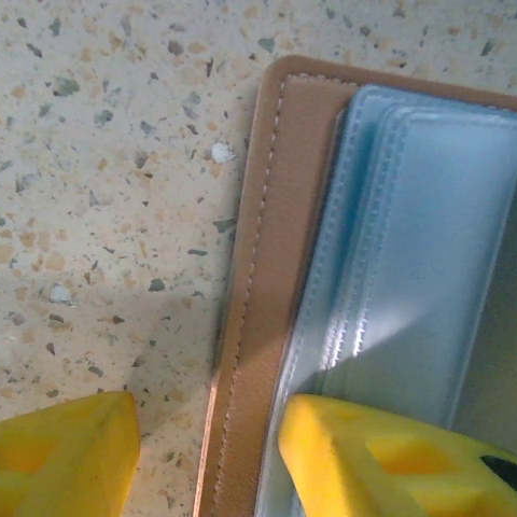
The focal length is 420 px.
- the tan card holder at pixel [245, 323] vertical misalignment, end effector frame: up: 2.4 cm
